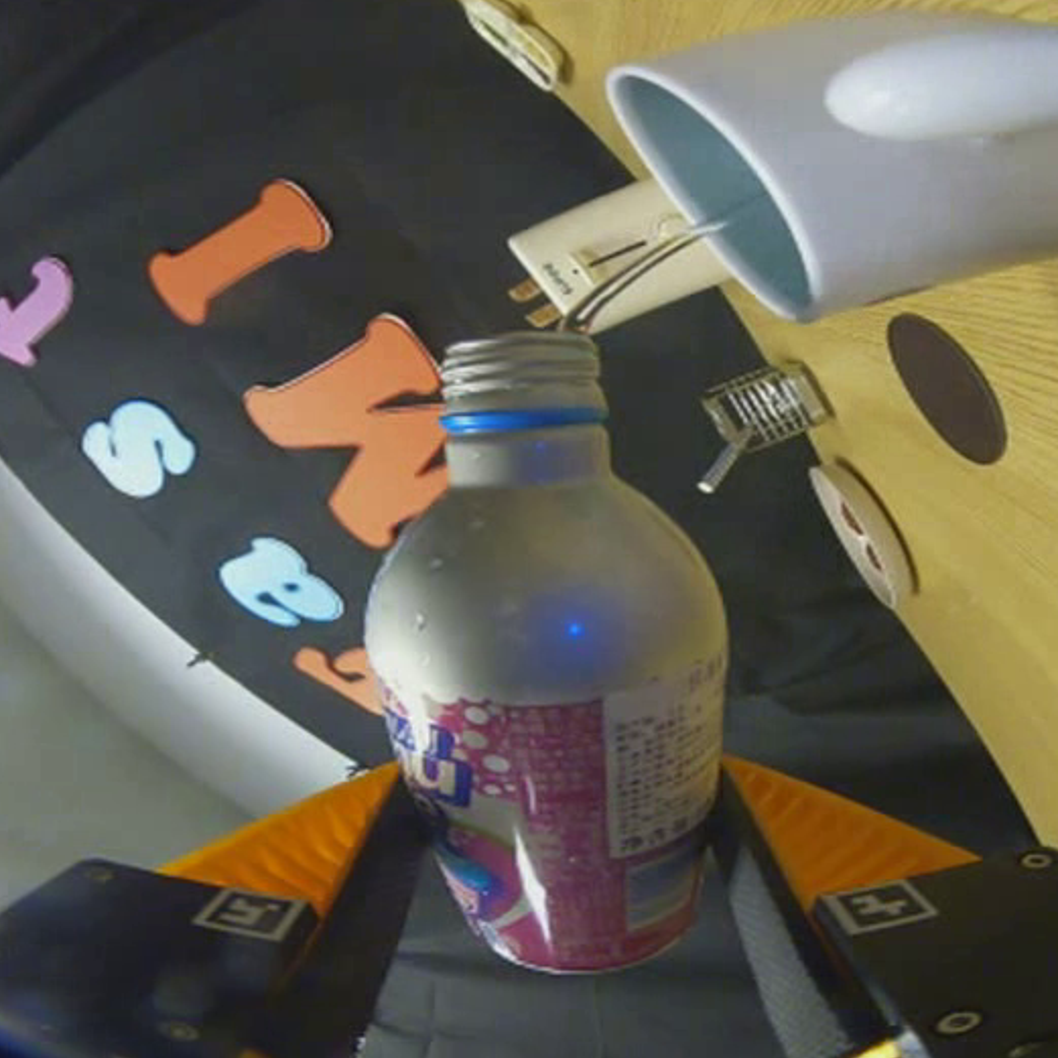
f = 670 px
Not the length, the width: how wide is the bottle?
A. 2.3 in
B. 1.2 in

A

